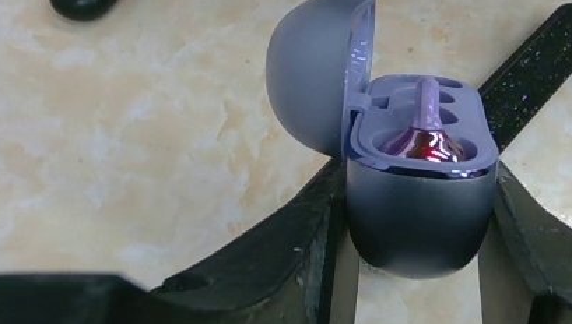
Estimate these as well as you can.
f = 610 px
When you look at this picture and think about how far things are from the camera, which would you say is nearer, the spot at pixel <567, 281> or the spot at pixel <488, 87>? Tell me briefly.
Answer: That's the spot at pixel <567, 281>.
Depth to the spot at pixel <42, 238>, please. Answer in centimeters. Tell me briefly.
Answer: Estimated at 38.1 cm.
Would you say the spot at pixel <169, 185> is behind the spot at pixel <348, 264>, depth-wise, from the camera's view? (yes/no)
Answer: yes
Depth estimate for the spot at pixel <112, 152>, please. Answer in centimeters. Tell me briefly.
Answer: Its depth is about 39.7 cm.
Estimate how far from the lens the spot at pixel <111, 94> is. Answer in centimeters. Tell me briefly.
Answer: Roughly 41.0 cm.
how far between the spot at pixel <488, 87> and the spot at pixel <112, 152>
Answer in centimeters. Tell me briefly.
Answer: It comes to 23.5 cm.
